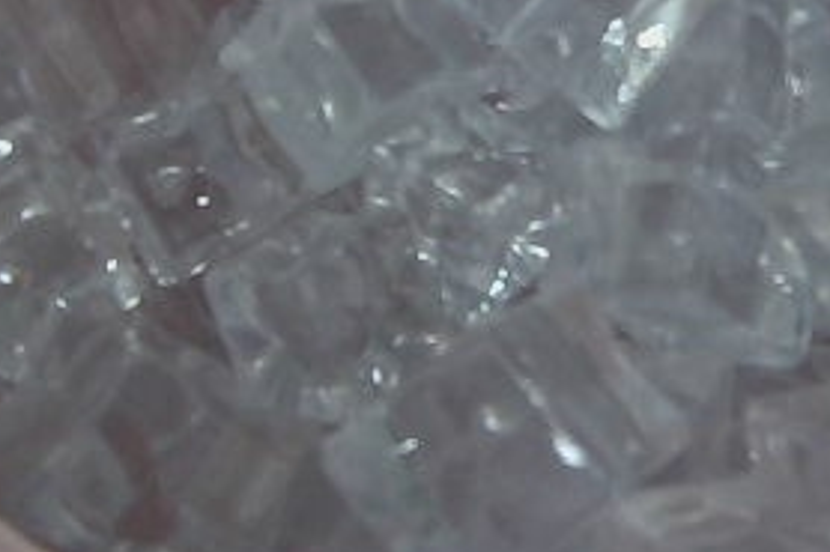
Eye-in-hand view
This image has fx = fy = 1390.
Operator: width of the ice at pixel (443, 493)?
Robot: 1.3 inches
